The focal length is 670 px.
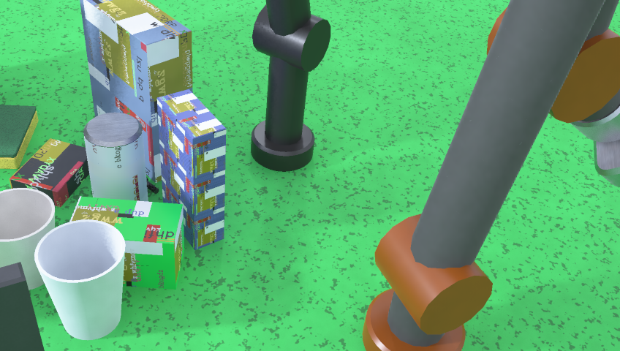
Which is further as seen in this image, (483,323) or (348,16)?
(348,16)

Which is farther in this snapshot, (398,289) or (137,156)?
(137,156)

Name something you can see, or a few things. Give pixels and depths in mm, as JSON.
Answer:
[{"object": "cup", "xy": [22, 221], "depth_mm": 754}, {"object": "can", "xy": [116, 157], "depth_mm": 768}, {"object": "box", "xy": [193, 165], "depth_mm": 724}]

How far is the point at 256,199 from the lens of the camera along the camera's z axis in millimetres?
889

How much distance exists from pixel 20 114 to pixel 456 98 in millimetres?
678

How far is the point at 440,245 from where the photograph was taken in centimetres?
60.6

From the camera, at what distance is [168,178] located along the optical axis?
2.640ft

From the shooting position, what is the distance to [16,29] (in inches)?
45.80

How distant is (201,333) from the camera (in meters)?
0.718

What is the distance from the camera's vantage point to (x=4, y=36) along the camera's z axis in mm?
1141

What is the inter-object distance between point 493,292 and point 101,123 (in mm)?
501

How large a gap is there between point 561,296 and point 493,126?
0.368 metres

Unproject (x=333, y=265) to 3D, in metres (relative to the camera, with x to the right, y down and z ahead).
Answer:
(0.029, 0.109, 0.811)

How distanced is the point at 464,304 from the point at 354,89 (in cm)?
55.3

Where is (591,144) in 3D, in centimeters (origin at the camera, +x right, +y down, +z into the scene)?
(44.3, -4.9, 106.2)

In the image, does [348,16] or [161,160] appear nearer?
[161,160]

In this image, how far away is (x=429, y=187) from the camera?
94.2cm

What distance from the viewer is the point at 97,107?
938 mm
